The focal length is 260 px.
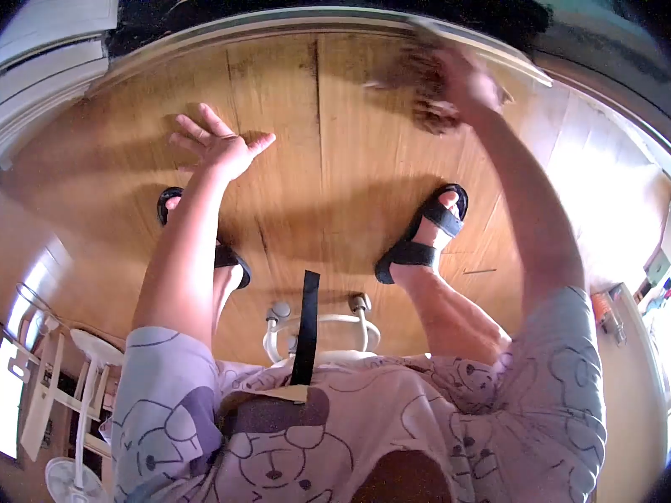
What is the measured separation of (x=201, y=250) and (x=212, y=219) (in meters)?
0.048

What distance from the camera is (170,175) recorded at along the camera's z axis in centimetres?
37.4

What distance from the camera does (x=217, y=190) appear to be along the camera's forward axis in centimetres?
29.2

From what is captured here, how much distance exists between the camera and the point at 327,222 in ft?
1.666

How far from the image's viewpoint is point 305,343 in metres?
0.399

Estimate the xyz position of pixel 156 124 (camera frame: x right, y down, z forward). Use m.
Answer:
(-0.290, -0.214, 0.311)

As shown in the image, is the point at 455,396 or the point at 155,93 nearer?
the point at 455,396

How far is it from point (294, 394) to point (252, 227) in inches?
13.55

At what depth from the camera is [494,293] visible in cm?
76.0

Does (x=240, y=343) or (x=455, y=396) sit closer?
(x=455, y=396)

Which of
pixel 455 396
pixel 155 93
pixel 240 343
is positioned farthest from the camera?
pixel 240 343

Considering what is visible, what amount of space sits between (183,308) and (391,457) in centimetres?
22.0

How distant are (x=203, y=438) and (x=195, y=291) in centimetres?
14.4

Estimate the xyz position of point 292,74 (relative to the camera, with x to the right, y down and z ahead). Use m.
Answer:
(-0.058, -0.251, 0.300)

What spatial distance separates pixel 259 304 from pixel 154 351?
0.547m

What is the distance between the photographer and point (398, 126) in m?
0.372

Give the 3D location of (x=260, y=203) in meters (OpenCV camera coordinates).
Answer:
(-0.137, -0.088, 0.456)

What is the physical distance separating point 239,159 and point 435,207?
0.354 metres

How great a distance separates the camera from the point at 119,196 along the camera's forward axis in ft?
1.190

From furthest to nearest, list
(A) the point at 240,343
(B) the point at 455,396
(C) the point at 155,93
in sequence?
(A) the point at 240,343 → (C) the point at 155,93 → (B) the point at 455,396

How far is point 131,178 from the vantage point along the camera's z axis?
35.4 centimetres

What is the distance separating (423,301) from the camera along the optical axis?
422mm
